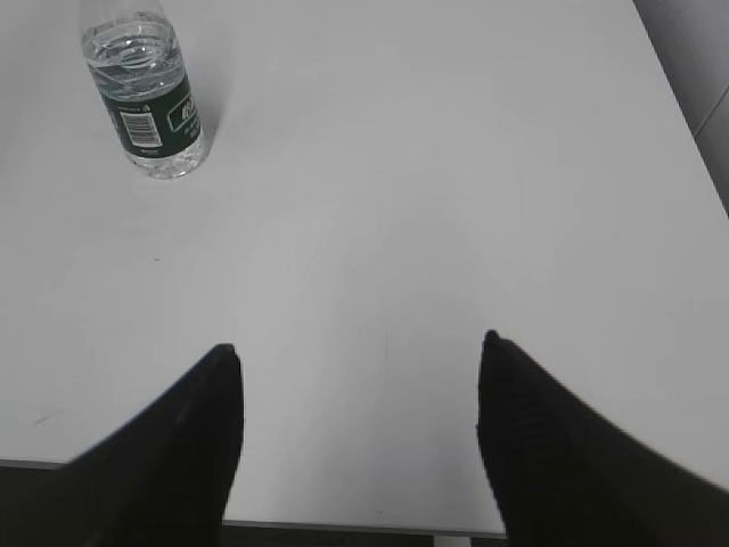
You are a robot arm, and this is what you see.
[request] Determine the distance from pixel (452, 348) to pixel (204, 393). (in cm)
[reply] 28.8 cm
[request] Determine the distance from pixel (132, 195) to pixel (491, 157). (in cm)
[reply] 29.0 cm
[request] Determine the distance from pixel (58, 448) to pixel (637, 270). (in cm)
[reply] 39.5 cm
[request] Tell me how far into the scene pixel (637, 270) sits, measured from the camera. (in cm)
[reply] 40.9 cm
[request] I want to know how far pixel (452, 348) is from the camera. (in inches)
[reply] 14.4 in
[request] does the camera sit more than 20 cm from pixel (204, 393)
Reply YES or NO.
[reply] NO
